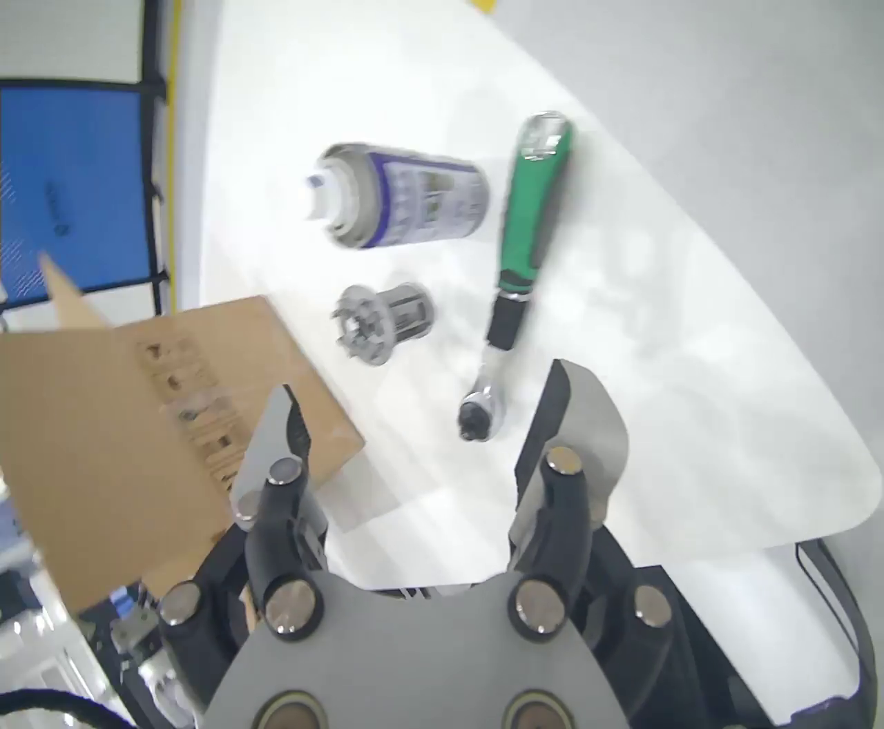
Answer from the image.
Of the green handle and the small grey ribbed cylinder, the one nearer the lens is the green handle.
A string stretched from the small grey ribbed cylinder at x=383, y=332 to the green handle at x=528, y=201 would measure 119 millimeters.
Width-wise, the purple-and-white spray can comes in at 44 millimeters.
